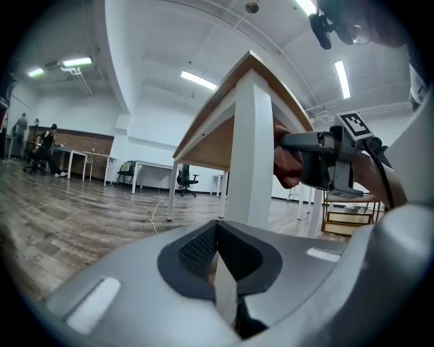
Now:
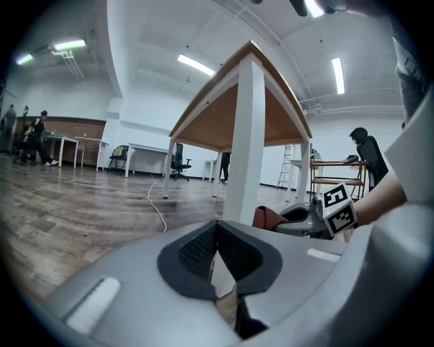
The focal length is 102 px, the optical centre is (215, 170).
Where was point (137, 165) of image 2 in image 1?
[145, 180]
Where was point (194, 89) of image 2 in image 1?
[199, 105]
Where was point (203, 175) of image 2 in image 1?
[210, 190]
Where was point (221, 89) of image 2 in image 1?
[217, 121]
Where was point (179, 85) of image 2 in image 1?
[184, 101]
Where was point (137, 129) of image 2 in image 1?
[145, 145]
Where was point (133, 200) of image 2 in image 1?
[137, 224]
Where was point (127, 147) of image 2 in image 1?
[134, 163]
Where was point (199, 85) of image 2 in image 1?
[203, 100]
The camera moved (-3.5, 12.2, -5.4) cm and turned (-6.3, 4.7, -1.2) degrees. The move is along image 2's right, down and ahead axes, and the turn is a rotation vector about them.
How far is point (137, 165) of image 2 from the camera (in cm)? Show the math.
In image 1: (145, 180)
Lens distortion: too large to triangulate
Estimated depth ≈ 259.6 cm
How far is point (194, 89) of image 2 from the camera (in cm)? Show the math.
In image 1: (199, 105)
Lens distortion: too large to triangulate
Estimated depth ≈ 294.4 cm
